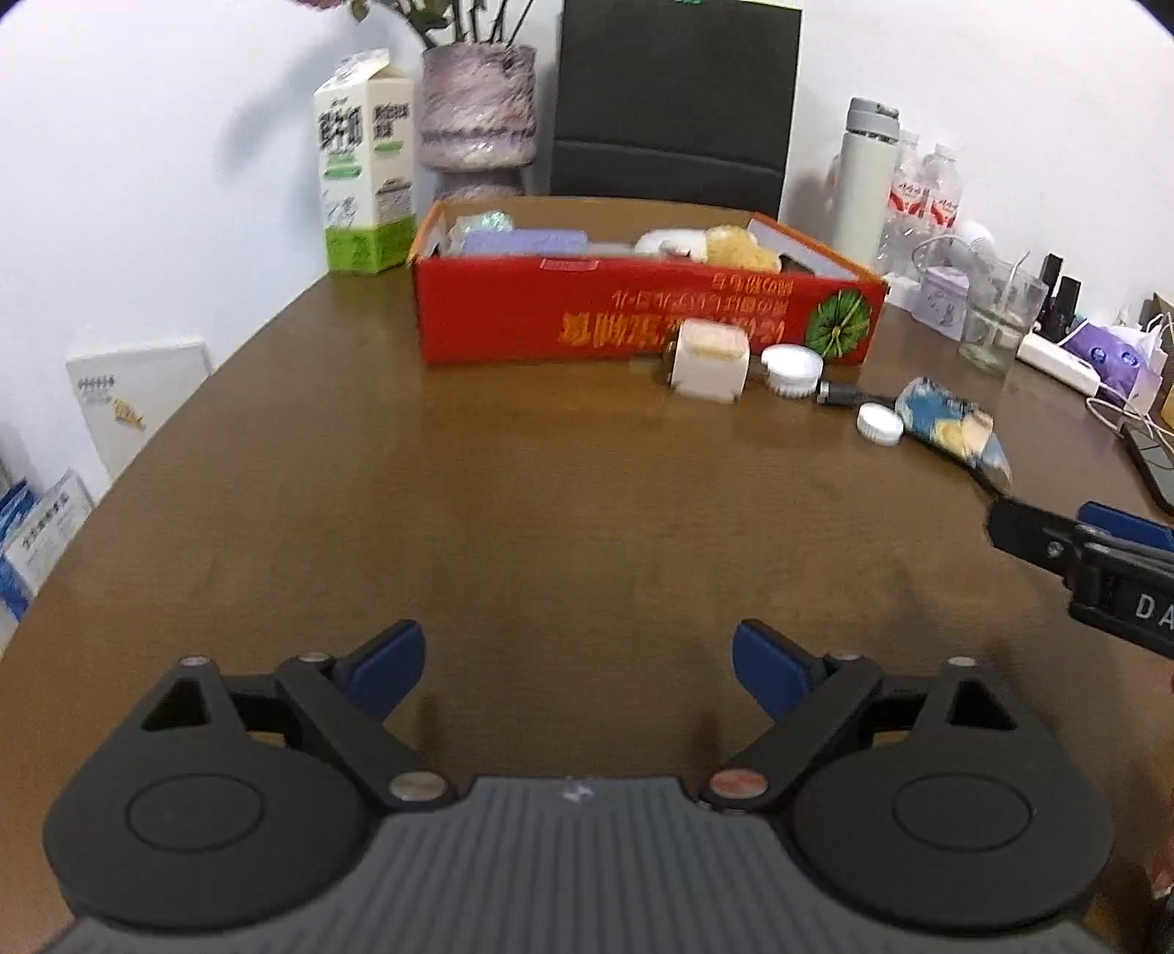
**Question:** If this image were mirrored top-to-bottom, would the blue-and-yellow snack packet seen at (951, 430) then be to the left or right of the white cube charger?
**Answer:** Right.

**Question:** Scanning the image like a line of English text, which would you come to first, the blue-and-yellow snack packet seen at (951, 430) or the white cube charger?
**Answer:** The white cube charger.

